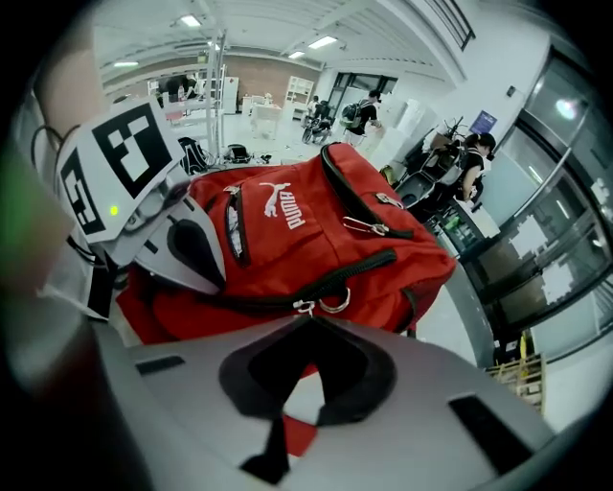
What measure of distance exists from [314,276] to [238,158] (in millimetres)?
2646

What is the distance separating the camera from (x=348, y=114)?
1862mm

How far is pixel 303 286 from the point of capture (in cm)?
14.0

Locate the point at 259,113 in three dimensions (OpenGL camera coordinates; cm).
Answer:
(-121.7, 300.7, -255.4)

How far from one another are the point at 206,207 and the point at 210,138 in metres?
1.841

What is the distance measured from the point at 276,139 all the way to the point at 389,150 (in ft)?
8.630

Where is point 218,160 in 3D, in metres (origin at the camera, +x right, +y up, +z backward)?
(-1.430, 1.283, -1.819)

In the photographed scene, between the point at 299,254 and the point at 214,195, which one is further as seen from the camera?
the point at 214,195

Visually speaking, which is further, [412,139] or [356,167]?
[412,139]

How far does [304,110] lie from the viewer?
4710 millimetres

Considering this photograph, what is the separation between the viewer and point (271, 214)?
0.586 feet

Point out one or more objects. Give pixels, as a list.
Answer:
- small ring (335, 304)

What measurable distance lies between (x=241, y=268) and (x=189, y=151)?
5.835 ft

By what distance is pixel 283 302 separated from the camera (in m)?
0.134

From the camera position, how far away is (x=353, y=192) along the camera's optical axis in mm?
154

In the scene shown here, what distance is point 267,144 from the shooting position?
9.231ft

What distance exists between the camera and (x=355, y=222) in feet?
0.485

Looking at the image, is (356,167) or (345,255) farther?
(356,167)
